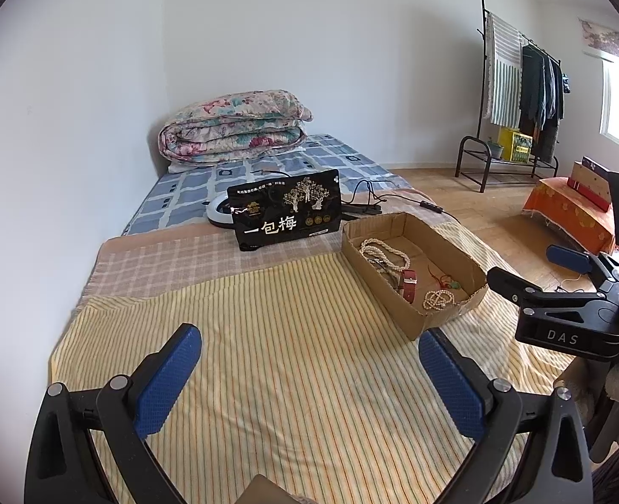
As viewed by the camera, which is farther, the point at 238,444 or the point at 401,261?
the point at 401,261

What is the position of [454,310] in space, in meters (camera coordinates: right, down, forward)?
(0.210, 0.084, 0.333)

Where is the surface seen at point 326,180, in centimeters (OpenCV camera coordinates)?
(3.6, -15.0, 53.9)

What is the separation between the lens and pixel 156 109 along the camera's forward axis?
1.059 meters

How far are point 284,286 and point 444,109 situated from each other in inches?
85.76

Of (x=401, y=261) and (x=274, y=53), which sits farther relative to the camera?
(x=274, y=53)

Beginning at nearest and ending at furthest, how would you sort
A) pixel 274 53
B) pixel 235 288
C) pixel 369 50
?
1. pixel 235 288
2. pixel 274 53
3. pixel 369 50

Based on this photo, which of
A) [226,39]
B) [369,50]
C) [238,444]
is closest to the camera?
[238,444]

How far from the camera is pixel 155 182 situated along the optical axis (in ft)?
3.504

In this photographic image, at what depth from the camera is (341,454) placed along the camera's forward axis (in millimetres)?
231

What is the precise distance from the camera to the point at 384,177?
952 mm

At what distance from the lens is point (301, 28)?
1229 mm

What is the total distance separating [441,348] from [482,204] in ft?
6.033

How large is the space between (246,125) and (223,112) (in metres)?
0.134

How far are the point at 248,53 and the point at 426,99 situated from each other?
1384mm

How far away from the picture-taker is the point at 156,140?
1.074 metres

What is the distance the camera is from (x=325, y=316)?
403 millimetres

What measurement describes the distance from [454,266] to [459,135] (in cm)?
214.6

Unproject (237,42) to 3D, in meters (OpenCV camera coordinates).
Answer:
(-0.443, -1.290, 1.192)

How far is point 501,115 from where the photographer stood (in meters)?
1.455

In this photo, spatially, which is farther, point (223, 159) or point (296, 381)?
point (223, 159)

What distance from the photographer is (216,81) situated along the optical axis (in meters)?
1.306

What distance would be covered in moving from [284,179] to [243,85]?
4.268ft
